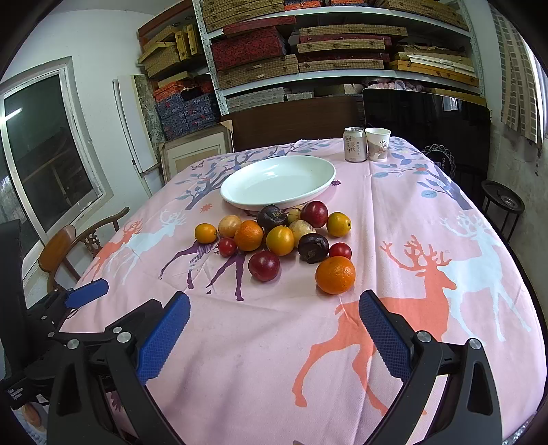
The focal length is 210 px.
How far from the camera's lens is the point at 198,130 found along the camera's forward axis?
1.30 m

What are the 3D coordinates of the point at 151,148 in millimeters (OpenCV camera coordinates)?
(-997, -690, 1388)

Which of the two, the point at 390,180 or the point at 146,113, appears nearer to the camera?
the point at 390,180

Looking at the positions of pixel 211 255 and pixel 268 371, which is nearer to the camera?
pixel 268 371

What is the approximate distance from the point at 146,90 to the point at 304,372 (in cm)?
196.3

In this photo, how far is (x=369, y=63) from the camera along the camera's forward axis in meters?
0.86

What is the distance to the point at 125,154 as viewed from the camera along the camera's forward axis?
1169 millimetres

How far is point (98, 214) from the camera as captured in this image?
100.6 cm

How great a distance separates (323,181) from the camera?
1.432 feet

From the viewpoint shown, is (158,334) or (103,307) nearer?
(158,334)

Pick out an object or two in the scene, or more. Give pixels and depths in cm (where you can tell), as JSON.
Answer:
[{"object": "empty white plate", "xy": [277, 181], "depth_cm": 49.1}, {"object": "orange", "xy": [335, 275], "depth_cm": 21.9}, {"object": "drink can", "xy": [355, 144], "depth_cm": 49.3}, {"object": "paper cup", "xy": [377, 144], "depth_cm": 46.7}, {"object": "wooden chair", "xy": [69, 243]}, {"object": "red plum", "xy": [264, 265], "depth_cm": 25.6}]

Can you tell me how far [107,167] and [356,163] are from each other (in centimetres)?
147.8

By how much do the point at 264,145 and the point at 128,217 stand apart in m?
1.09

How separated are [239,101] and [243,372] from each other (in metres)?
1.48

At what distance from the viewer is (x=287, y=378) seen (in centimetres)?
16.3

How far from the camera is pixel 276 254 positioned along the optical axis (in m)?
0.27

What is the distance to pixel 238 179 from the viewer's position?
51.4 cm

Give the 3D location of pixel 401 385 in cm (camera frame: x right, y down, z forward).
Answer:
(11.3, 13.7, 12.7)
